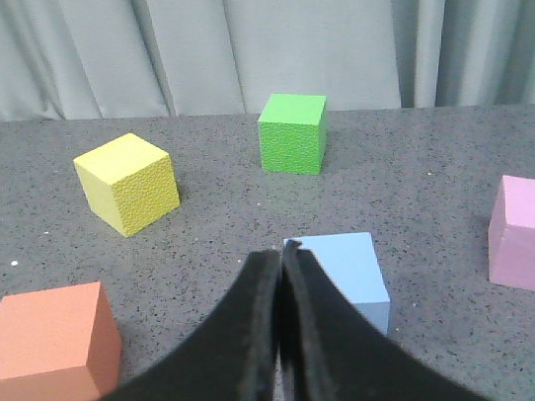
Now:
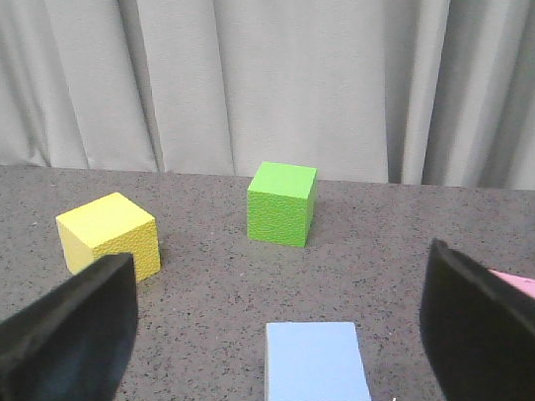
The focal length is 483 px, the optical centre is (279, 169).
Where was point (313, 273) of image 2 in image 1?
[329, 197]
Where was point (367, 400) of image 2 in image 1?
[386, 300]
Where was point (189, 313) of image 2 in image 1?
[211, 241]
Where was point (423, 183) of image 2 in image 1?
[437, 105]
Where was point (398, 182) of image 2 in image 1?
[411, 106]
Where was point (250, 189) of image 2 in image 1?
[260, 120]
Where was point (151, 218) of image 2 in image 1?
[165, 154]
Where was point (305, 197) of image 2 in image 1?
[316, 123]
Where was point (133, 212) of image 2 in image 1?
[148, 150]
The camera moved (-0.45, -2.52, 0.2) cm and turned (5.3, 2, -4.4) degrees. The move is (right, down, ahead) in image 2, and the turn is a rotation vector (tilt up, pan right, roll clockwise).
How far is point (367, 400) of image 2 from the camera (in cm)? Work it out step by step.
Same point in image 1: (386, 300)
Lens distortion: small
With the camera's turn undone = (386, 300) rotated by (-5.3, -2, 4.4) degrees = (359, 356)
Disparity in y = 356 − 400 = -44 px
Pixels from centre = 356 − 169 = 187 px
Depth = (focal length × move down − pixels from centre × move ahead) ÷ disparity = (483 × (-2.52) − 187 × 0.2) ÷ (-44) = (-1217.16 − 37.4) ÷ (-44) = -1254.56 ÷ (-44) = 28.5 cm
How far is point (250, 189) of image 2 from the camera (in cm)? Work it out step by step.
Same point in image 1: (260, 120)
Lens distortion: small
With the camera's turn undone = (260, 120) rotated by (-5.3, -2, 4.4) degrees = (245, 163)
Disparity in y = 163 − 189 = -26 px
Pixels from centre = 163 − 169 = -6 px
Depth = (focal length × move down − pixels from centre × move ahead) ÷ disparity = (483 × (-2.52) − (-6) × 0.2) ÷ (-26) = (-1217.16 − (-1.2)) ÷ (-26) = -1215.96 ÷ (-26) = 46.8 cm
